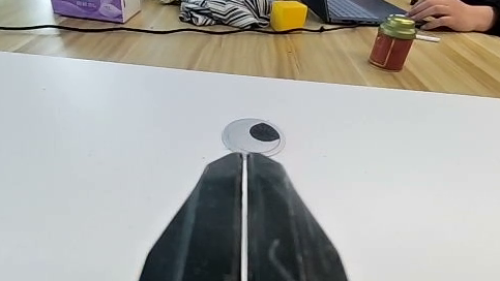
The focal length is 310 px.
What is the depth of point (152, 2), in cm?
63.8
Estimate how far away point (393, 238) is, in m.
0.215
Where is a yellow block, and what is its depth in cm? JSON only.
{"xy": [288, 13], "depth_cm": 55.4}
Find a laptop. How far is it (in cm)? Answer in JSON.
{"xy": [342, 6], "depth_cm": 70.9}
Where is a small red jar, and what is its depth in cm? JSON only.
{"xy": [396, 34], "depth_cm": 43.8}
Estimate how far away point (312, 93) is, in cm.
36.7
